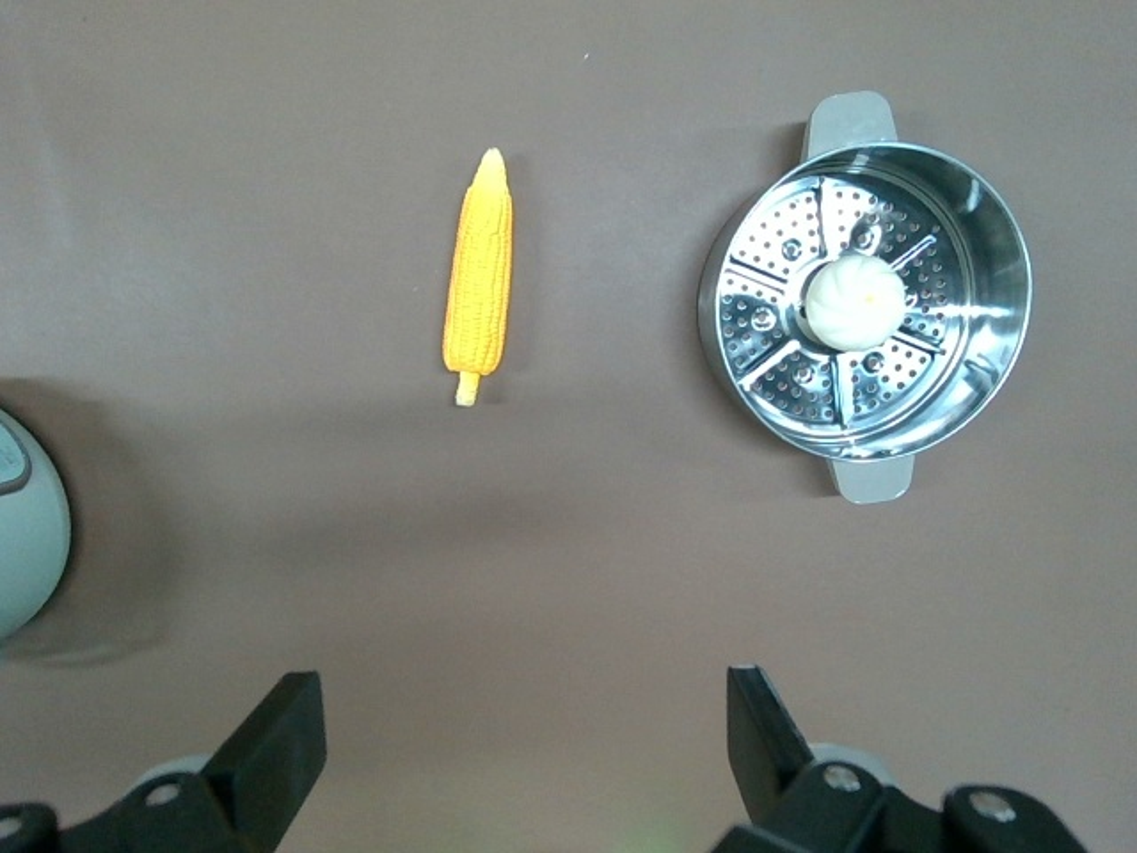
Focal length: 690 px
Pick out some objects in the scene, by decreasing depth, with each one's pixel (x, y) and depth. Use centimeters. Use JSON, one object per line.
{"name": "silver metal pot", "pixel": [960, 256], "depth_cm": 56.0}
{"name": "light blue plastic object", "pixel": [34, 510], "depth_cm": 55.5}
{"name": "yellow corn cob", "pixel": [478, 301], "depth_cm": 55.4}
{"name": "white garlic bulb", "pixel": [853, 302], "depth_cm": 53.7}

